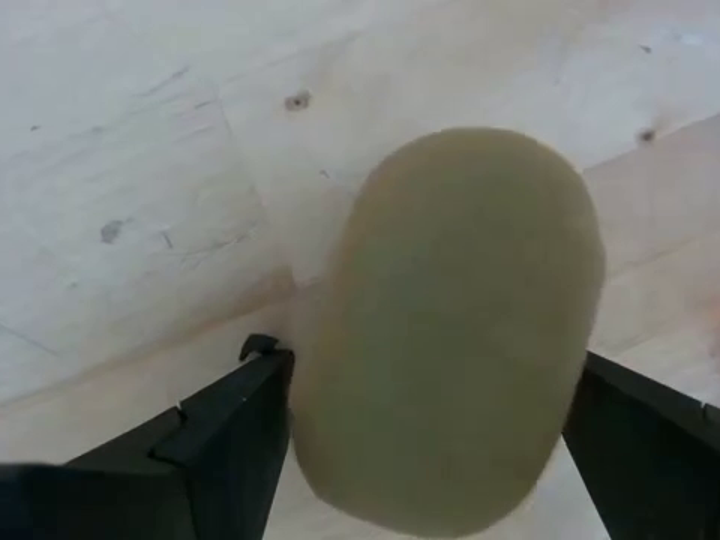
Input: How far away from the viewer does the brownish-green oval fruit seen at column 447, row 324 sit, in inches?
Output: around 3.1in
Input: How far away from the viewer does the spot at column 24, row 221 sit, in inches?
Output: around 3.7in
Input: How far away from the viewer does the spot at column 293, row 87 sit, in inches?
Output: around 4.0in
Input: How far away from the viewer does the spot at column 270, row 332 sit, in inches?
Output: around 4.1in
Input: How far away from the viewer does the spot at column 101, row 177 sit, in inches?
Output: around 3.8in
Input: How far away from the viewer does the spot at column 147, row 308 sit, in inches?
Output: around 4.0in
